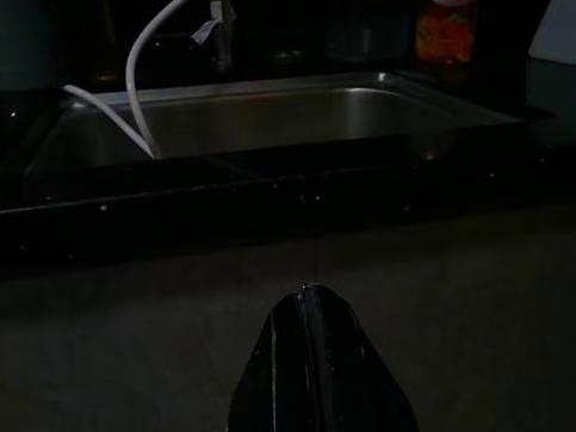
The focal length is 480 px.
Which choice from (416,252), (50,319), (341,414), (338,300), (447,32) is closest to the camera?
(341,414)

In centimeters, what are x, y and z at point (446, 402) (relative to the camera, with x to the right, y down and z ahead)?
(17.4, 20.7, 53.2)

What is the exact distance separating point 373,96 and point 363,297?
1.346 ft

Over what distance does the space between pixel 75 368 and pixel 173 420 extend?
108 millimetres

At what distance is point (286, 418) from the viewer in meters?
0.067

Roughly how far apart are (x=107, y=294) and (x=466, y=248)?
31.1 cm

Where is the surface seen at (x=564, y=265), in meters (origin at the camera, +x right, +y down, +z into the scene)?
(0.272, 0.049, 0.485)

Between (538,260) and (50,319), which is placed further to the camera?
(538,260)

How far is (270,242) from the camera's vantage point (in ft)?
1.244

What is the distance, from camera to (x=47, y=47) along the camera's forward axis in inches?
24.61

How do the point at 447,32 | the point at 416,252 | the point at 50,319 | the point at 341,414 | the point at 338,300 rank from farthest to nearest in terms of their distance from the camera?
1. the point at 447,32
2. the point at 416,252
3. the point at 50,319
4. the point at 338,300
5. the point at 341,414

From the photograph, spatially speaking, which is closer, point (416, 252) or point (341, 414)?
point (341, 414)

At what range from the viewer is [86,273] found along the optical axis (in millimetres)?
347

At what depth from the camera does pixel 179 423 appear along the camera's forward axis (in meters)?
0.437

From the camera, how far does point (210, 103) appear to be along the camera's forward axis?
2.377 feet

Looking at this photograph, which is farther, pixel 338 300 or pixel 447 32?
pixel 447 32

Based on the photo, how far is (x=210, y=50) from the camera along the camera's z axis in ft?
2.456

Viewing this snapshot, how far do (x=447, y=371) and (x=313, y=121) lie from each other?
0.434 metres

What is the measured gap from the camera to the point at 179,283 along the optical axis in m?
0.372

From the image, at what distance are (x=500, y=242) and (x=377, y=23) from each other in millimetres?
477

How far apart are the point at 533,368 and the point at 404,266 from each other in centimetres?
24.5

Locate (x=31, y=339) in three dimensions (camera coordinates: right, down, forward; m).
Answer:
(-0.199, 0.095, 0.358)

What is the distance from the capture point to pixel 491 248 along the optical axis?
0.449 m
